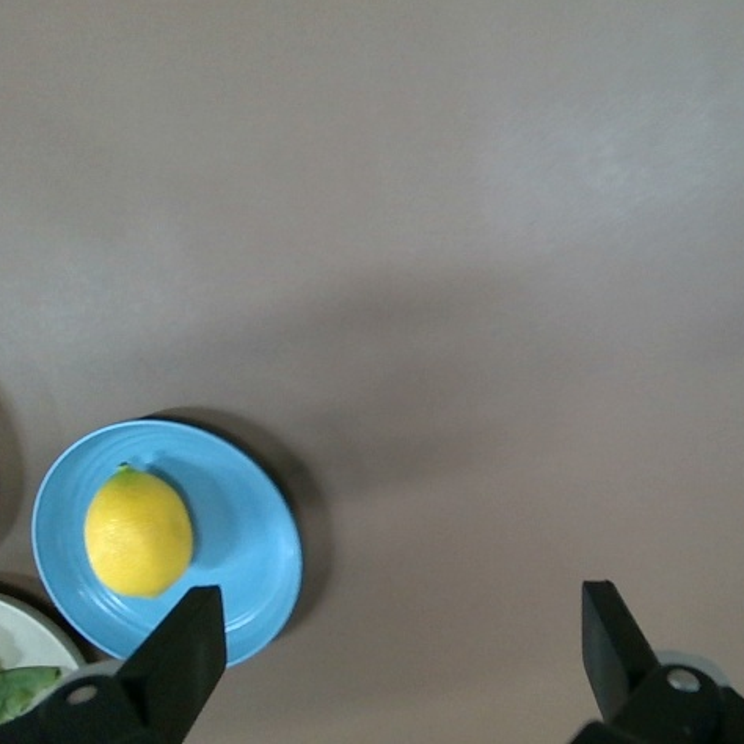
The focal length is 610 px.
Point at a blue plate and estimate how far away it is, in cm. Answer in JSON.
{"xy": [247, 547], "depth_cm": 44.2}
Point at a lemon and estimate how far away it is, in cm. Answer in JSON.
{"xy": [138, 532], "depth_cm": 39.6}
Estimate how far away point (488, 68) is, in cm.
36.9
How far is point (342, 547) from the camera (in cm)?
44.8
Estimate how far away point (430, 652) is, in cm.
46.1
